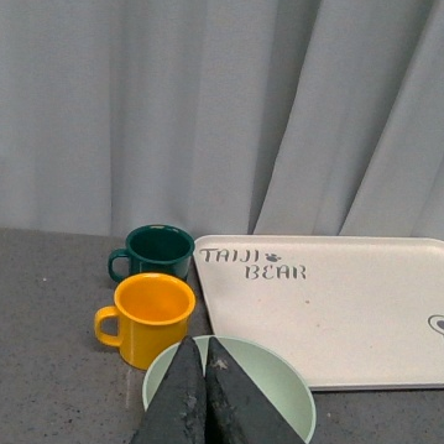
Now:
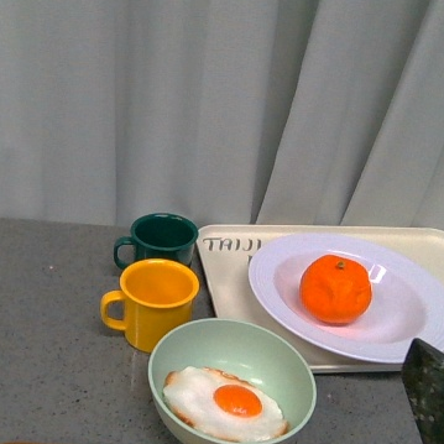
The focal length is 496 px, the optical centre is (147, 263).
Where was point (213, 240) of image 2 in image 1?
[210, 251]
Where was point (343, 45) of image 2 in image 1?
[342, 53]
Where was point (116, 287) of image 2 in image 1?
[111, 302]
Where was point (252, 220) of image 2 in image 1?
[250, 230]
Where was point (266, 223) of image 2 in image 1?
[264, 233]
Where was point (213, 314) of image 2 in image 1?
[209, 329]
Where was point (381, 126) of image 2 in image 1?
[381, 135]
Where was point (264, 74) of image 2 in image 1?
[261, 83]
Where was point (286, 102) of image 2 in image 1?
[284, 110]
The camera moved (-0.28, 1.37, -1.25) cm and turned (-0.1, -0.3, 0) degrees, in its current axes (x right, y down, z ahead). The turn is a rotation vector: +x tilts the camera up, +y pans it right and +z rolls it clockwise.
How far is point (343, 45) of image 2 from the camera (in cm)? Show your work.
Match in image 1: (342, 53)
Lens distortion: small
Corrected for the turn = (342, 53) rotated by (0.1, 0.3, 0) degrees = (345, 52)
Shift in y = 52 - 45 = 7 px, too small to triangulate
Depth ≈ 55.7 cm
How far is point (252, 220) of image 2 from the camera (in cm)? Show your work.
Match in image 1: (250, 230)
Lens distortion: small
Corrected for the turn = (250, 230) rotated by (0.1, 0.3, 0) degrees = (253, 229)
Shift in y = 229 - 220 = 9 px, too small to triangulate
Depth ≈ 70.5 cm
